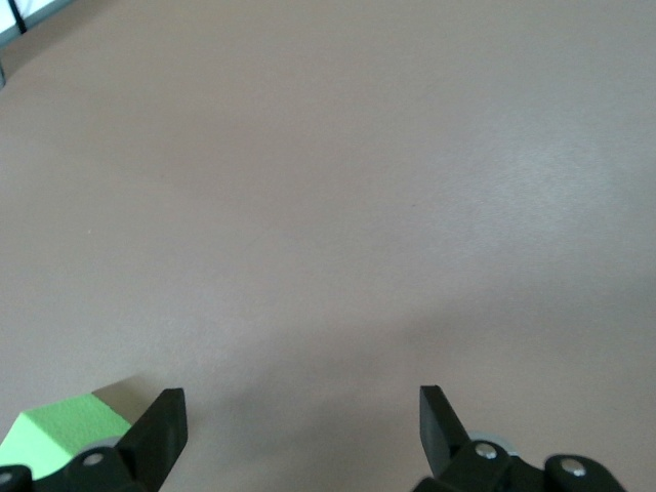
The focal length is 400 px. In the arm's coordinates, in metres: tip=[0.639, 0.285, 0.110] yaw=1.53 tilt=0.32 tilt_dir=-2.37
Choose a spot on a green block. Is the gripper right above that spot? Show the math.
Green block: pixel (46, 435)
Where the gripper would land: (351, 350)
Error right in the picture ≈ -0.190 m
Error up in the picture ≈ -0.050 m
Picture right, in the arm's axes = (cos(yaw), sin(yaw)) = (cos(1.53), sin(1.53)) = (0.041, 0.999)
Picture up, in the arm's axes = (-sin(yaw), cos(yaw)) = (-0.999, 0.041)
Move = error right · picture right + error up · picture up = -0.190 · (0.041, 0.999) + (-0.050) · (-0.999, 0.041) = (0.042, -0.192) m
Target = tip + move = (0.639, 0.285) + (0.042, -0.192) = (0.681, 0.093) m
Length of the move = √(0.042² + (-0.192)²) = 0.197 m
Lined up (within 0.02 m)? 0.197 ≥ 0.02, so no
